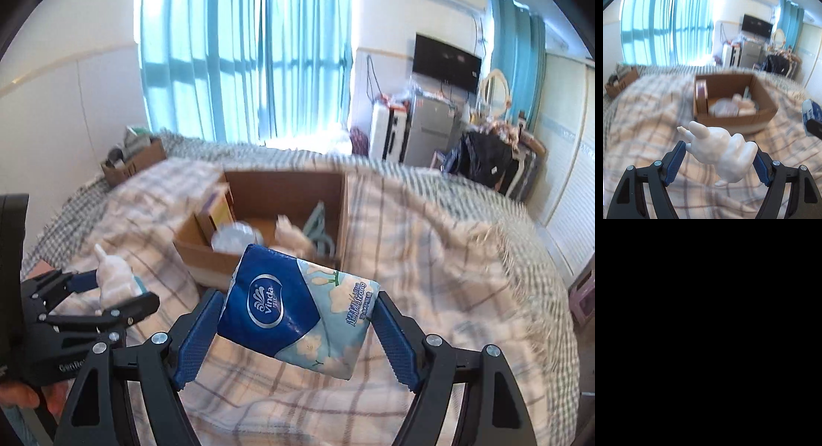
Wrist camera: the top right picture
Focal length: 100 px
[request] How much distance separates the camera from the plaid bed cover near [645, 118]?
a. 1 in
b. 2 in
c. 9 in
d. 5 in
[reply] c
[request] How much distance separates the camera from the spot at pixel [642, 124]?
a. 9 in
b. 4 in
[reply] a
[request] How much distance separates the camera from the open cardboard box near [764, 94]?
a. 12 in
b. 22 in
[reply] a
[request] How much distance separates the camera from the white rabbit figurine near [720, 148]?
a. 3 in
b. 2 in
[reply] a
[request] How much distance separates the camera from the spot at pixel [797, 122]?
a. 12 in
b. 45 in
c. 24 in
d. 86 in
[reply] a
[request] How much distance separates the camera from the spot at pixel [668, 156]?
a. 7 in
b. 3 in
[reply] b
